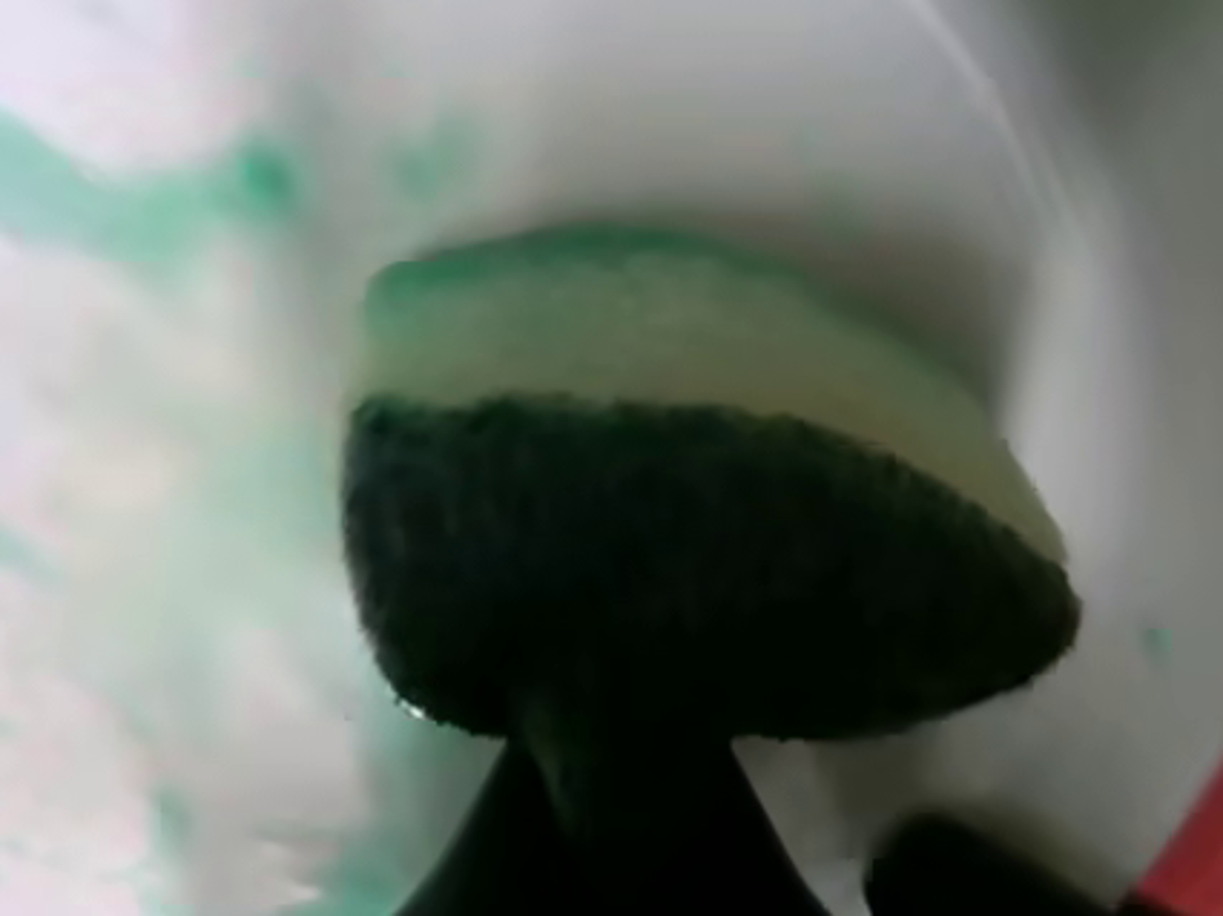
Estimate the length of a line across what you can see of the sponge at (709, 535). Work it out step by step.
True size ≈ 4.3 cm
Edges: (708, 727), (713, 241)
Size in pixels = √((713 - 708)² + (727 - 241)²) = 486 px
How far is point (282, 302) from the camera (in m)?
0.08
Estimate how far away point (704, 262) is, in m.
0.09
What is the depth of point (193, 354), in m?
0.08
